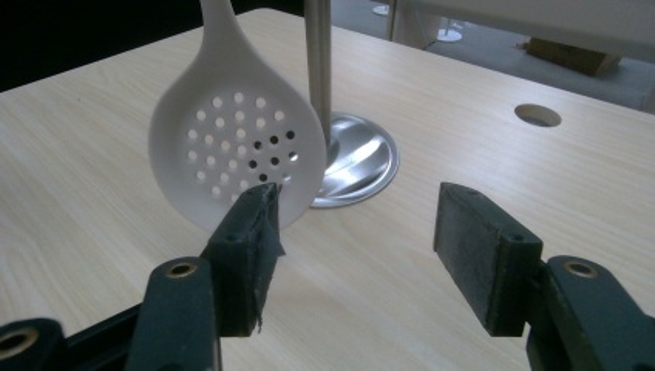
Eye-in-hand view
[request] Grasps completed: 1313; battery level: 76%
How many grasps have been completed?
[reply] 1313 grasps
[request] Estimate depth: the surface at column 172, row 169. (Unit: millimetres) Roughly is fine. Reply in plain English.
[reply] The distance from the camera to the surface at column 172, row 169 is 200 mm.
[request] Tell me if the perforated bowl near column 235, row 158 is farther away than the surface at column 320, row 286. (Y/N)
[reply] N.
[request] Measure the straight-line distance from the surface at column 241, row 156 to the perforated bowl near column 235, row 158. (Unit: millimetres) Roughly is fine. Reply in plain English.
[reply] The direct distance between the surface at column 241, row 156 and the perforated bowl near column 235, row 158 works out to 4 mm.
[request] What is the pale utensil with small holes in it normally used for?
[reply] It is normally used for lifting food out of liquid and letting the liquid drain away.
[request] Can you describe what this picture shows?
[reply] A pale slotted spoon hangs beside a metal pole with a shiny round base on a light wooden table, with two dark gripper fingers in the foreground.
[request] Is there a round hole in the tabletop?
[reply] Yes, toward the right.
